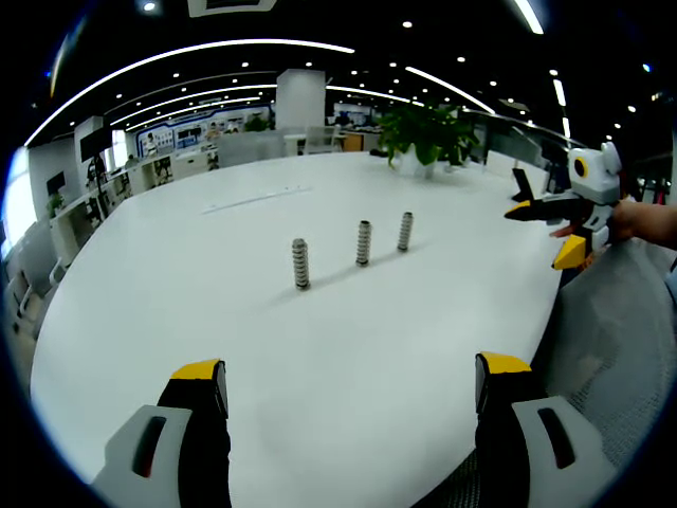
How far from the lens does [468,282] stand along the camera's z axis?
268 mm

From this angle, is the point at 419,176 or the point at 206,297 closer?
the point at 206,297

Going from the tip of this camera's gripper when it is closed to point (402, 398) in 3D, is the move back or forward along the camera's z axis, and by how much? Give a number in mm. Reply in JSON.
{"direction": "forward", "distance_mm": 29}

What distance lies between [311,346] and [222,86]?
7261mm

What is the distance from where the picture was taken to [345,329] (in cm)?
20.3

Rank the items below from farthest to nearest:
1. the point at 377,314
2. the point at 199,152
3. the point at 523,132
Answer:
1. the point at 523,132
2. the point at 199,152
3. the point at 377,314

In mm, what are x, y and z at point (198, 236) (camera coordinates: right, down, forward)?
(-273, -36, 340)

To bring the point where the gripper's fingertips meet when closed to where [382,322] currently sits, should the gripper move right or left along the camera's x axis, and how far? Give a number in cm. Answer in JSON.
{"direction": "right", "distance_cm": 2.9}

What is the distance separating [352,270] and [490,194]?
71.1cm

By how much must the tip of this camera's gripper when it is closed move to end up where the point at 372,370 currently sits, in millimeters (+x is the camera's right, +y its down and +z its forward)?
(16, 35, 51)

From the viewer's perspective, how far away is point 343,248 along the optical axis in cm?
32.5

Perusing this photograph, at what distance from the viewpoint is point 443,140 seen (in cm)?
62.5

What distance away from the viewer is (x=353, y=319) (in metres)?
0.21

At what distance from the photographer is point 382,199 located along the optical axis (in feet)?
1.70

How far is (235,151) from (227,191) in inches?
31.62

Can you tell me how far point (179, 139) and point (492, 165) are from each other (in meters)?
7.57

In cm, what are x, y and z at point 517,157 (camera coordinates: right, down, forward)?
(439.0, -258.2, 417.9)

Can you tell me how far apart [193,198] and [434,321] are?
0.67 m

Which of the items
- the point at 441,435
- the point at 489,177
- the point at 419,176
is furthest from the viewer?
the point at 489,177

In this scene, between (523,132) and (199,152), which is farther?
(523,132)

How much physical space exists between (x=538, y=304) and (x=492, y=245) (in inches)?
6.39

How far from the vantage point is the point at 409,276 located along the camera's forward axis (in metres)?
0.28

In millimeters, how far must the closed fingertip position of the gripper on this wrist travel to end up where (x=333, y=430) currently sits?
65

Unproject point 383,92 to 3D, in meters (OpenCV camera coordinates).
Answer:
(0.989, -4.700, 5.137)

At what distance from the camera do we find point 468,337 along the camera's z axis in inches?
7.62

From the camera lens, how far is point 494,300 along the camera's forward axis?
23.8 centimetres
